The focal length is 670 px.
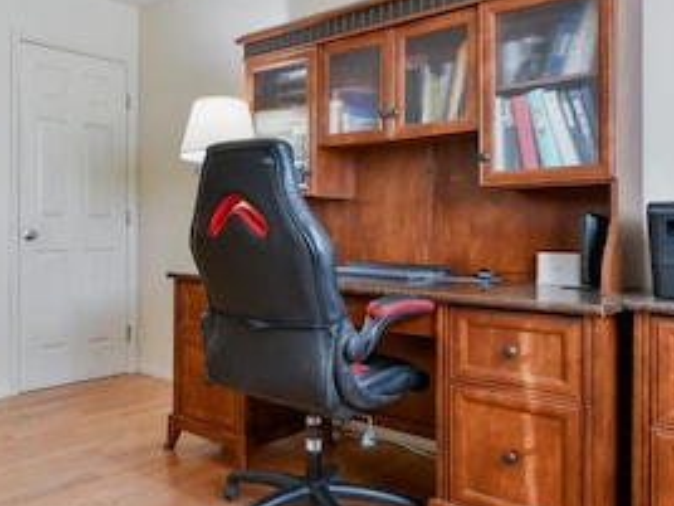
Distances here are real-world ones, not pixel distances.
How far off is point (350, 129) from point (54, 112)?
1.95m

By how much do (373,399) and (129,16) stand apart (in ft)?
10.5

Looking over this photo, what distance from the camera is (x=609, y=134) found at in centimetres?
219

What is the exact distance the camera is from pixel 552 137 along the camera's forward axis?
2309 mm

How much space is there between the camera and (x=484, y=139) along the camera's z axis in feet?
7.87

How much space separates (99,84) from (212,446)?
2331 mm

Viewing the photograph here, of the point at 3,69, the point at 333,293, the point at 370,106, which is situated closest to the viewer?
the point at 333,293

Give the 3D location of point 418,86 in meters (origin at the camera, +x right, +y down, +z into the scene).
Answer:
(0.28, -0.63, 2.58)

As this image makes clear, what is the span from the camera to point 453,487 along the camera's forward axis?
2.09 meters

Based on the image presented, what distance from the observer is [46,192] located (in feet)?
12.0

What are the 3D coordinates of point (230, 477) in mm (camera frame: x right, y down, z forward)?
(-389, 768, 2306)

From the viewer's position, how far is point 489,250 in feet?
8.77

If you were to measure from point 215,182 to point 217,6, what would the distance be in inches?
87.2

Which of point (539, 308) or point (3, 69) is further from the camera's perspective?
point (3, 69)

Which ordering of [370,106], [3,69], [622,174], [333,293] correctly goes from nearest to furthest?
[333,293] → [622,174] → [370,106] → [3,69]

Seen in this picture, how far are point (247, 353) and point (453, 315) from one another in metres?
0.61

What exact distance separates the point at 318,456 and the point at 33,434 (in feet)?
4.96

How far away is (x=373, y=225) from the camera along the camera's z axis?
9.70 ft

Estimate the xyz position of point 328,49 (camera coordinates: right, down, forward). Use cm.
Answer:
(-6, -85, 279)

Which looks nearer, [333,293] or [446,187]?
[333,293]

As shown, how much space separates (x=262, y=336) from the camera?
6.44 ft

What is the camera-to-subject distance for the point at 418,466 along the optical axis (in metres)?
2.82

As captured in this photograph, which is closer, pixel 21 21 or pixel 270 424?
pixel 270 424
